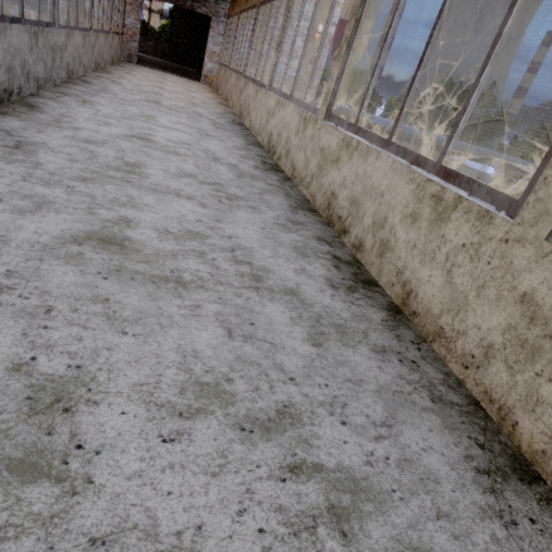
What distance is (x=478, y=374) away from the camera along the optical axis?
204 centimetres

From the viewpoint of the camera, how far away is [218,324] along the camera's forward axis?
196 cm

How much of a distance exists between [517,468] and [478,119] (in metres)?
37.8

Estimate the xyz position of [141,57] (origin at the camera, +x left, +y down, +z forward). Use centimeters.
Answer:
(664, -1073, 2007)

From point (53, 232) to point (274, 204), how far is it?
2.20 m

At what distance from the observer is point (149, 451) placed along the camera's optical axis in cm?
124

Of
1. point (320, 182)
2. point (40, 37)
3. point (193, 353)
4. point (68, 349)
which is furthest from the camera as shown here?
point (40, 37)

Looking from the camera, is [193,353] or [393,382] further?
[393,382]

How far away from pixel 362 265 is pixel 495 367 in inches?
56.5

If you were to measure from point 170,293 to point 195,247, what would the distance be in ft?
2.09

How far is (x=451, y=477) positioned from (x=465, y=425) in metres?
0.37

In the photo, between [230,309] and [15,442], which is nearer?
[15,442]

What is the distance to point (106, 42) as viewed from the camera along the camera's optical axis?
1108 cm

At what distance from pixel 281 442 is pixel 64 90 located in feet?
22.9

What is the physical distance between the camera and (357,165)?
3.62m

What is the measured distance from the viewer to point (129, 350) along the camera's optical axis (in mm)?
1613

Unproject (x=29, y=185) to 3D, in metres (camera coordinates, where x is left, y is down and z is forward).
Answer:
(1.72, -0.62, 2.77)

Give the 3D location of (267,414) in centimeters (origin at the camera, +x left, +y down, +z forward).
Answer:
(3, 53, 153)

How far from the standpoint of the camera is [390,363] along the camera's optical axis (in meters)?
2.09

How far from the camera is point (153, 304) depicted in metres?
1.95

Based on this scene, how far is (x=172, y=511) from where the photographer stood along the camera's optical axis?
1097 mm

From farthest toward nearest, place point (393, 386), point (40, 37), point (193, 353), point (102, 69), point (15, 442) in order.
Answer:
1. point (102, 69)
2. point (40, 37)
3. point (393, 386)
4. point (193, 353)
5. point (15, 442)

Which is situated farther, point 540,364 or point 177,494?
point 540,364
